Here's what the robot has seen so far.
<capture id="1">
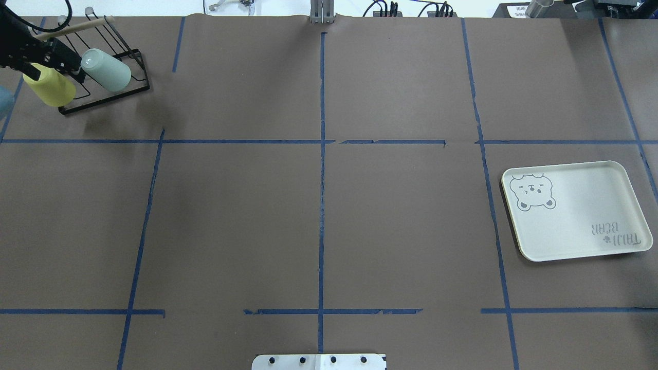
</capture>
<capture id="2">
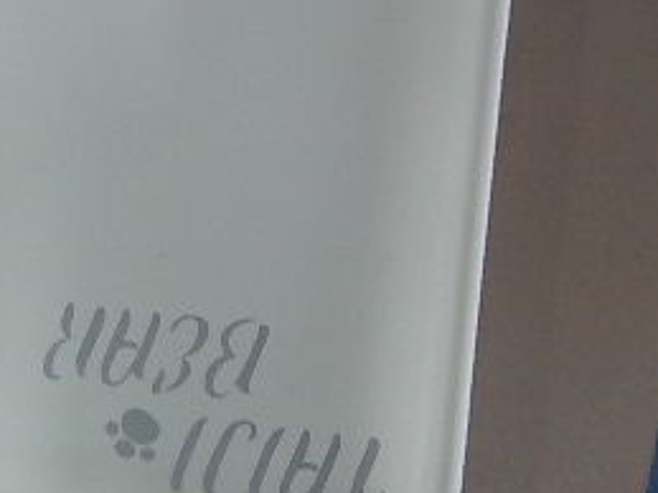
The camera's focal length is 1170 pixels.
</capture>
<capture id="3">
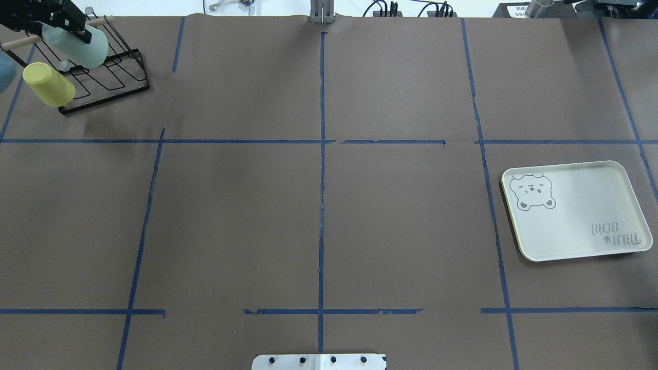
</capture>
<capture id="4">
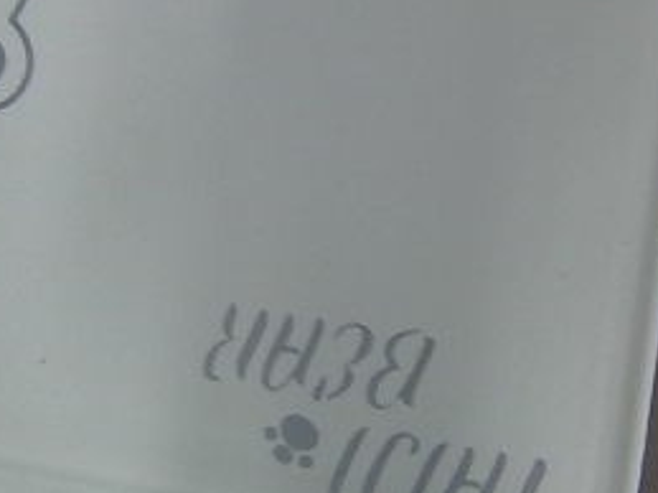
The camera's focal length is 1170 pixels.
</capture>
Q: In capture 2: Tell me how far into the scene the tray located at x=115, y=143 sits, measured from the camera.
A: 33.9 cm or so.
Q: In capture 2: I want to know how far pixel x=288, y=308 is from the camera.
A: I'd estimate 34.2 cm.
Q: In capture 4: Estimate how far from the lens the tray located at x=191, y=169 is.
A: About 34.3 cm.
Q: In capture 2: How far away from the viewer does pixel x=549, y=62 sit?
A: It's 32.6 cm away.
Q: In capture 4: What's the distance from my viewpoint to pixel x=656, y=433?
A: Its depth is about 33.5 cm.
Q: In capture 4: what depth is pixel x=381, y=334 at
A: Approximately 34.1 cm.
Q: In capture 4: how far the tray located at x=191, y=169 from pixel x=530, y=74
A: Straight line: 10.1 cm.
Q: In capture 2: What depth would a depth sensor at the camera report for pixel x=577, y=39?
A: I'd estimate 32.4 cm.
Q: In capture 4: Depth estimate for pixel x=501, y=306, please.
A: Close to 33.5 cm.
